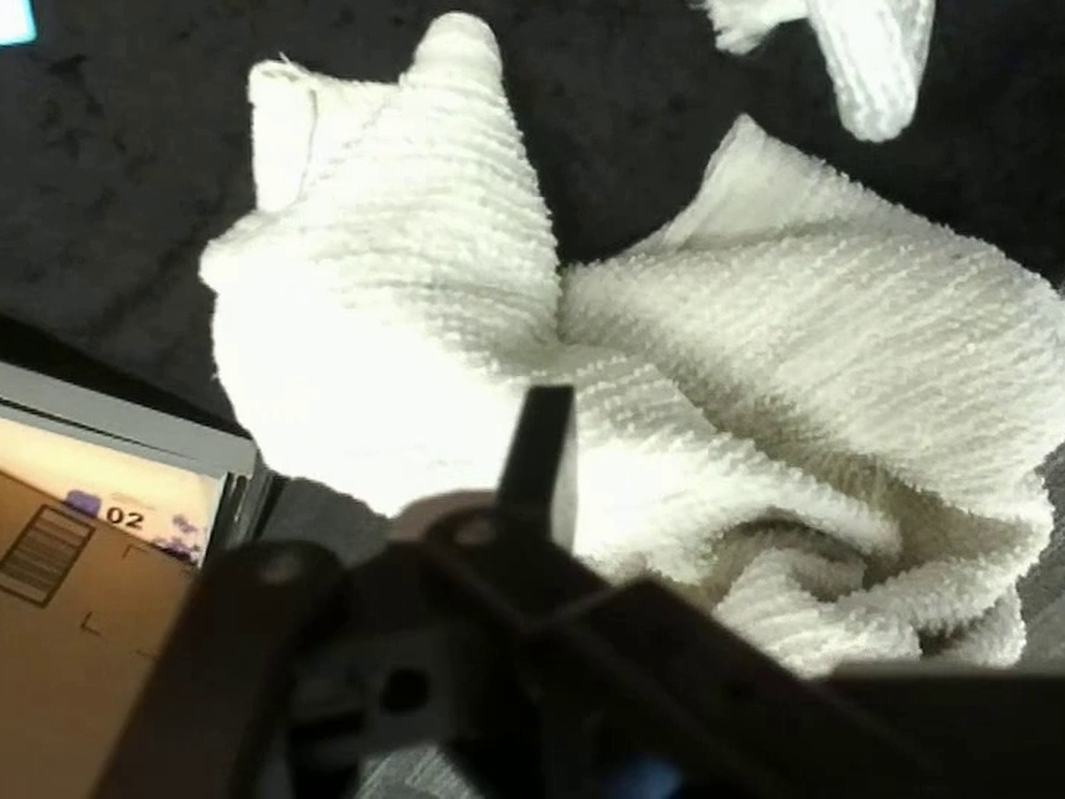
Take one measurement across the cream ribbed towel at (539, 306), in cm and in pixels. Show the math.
True size ≈ 21.9 cm
Edges: (256, 200), (1046, 497)
Size in the image = √((1046 - 256)² + (497 - 200)²) = 844 px
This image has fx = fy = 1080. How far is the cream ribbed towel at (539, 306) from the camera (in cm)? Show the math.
Distance from the camera = focal length · true size / size in the image = 1080 · 21.9 / 844 = 28.0 cm
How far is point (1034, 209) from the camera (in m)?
0.29
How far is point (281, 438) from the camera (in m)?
0.27
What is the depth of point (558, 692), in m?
0.09
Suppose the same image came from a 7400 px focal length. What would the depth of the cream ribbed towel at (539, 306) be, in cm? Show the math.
Distance from the camera = focal length · true size / size in the image = 7400 · 21.9 / 844 = 192.0 cm
